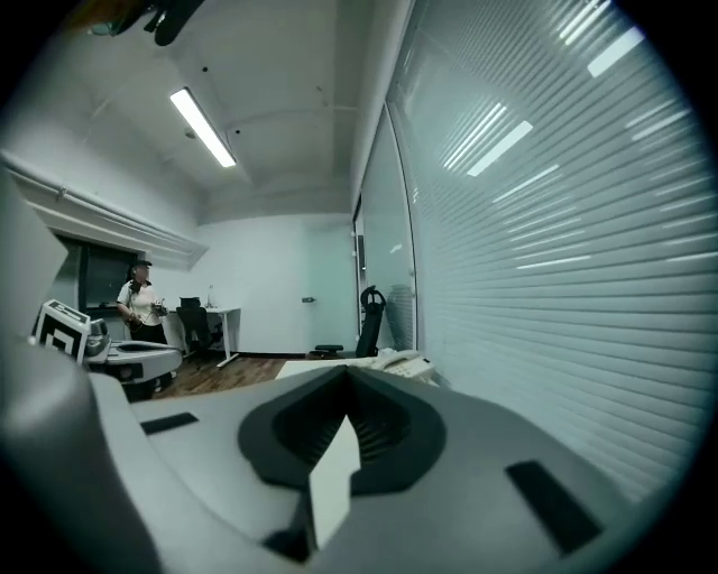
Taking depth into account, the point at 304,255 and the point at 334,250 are 1.7 feet apart.
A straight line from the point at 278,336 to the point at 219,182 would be 10.4 feet long.
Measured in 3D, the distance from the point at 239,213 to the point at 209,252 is 3.0 feet.
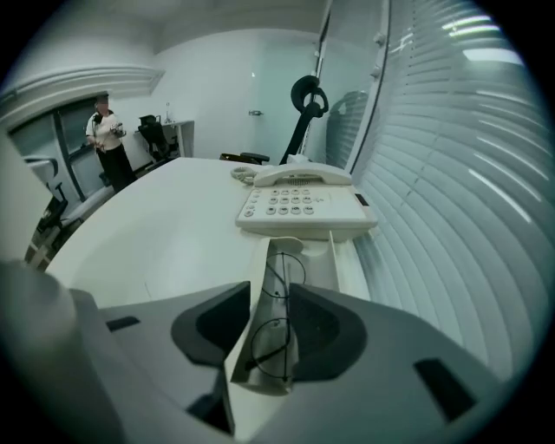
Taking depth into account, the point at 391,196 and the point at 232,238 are 0.9 feet apart.
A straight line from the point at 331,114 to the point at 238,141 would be 6.4 feet long.
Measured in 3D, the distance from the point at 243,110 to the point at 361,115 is 7.2 feet.
